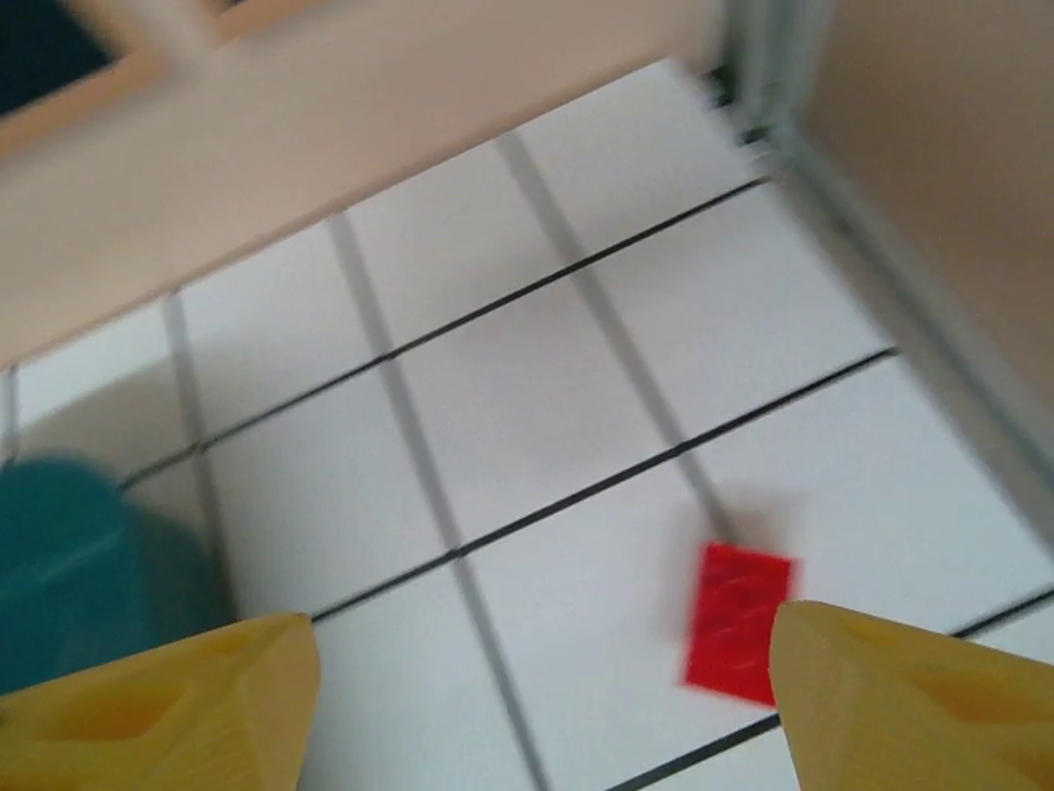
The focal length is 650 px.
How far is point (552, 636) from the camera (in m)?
0.244
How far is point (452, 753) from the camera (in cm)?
23.6
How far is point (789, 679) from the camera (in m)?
0.087
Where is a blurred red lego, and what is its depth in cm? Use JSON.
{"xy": [736, 615], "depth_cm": 21.8}
